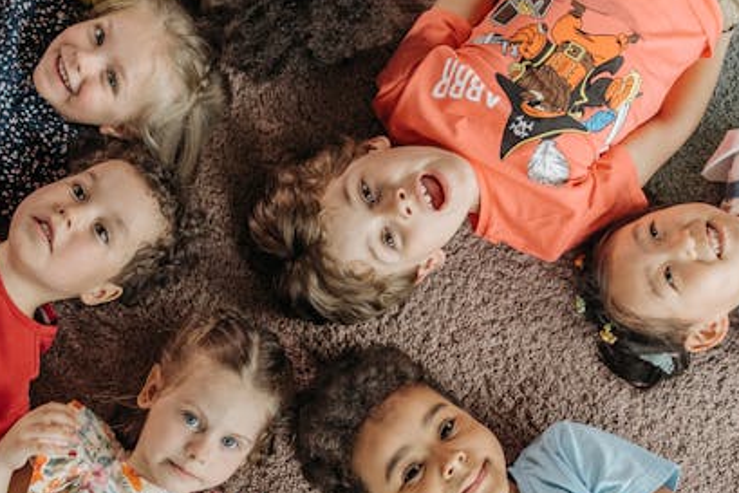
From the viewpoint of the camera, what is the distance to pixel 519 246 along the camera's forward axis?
1.33 meters

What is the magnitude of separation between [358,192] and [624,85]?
38cm

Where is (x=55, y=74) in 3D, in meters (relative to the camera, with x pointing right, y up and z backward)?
(-0.40, 0.22, -1.25)

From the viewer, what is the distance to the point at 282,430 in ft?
4.42

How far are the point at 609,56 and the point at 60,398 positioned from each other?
0.88m

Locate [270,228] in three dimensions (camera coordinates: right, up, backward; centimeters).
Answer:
(-13, 2, -128)

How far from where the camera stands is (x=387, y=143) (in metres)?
1.29

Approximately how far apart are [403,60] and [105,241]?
459 mm

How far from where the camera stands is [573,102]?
1.27 metres

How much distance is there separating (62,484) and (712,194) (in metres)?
0.99

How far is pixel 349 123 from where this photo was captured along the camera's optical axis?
142cm

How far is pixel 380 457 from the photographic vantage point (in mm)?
1198

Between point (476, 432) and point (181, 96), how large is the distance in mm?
580

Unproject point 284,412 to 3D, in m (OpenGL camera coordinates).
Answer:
(-0.11, -0.22, -1.28)

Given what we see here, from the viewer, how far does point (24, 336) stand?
4.03ft

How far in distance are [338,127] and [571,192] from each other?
0.36 meters

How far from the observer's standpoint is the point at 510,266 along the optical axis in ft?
4.65

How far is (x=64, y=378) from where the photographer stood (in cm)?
135
